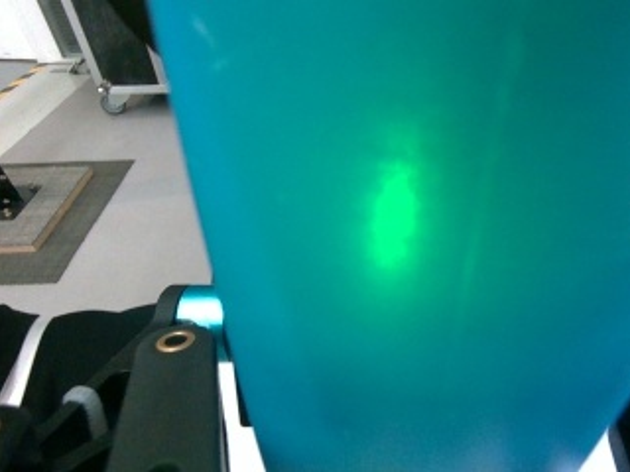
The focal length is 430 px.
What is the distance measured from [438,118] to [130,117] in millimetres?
2226

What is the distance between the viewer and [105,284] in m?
1.225

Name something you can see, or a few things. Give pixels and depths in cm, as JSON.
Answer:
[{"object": "teal-blue wall", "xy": [447, 227], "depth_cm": 4.4}]

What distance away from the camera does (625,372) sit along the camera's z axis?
5.7 centimetres

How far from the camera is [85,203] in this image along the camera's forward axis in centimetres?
152.5

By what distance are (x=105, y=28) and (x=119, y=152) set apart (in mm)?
516

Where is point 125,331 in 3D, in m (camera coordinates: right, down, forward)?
(-0.147, 0.075, 0.346)

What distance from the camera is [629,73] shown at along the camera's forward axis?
0.035 metres

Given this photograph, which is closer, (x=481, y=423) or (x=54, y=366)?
(x=481, y=423)

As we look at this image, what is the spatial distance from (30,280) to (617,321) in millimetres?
1464

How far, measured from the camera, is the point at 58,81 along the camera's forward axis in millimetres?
2411

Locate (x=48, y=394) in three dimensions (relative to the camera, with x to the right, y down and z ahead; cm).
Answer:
(-17.7, 10.6, 29.9)

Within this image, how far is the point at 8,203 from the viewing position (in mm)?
1482

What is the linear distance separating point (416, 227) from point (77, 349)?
1.157ft

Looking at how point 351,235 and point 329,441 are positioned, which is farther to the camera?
point 329,441

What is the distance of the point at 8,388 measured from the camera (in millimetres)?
296

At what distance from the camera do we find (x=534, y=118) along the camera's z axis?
38 mm

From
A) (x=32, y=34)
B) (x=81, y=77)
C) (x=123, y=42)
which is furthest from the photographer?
(x=32, y=34)
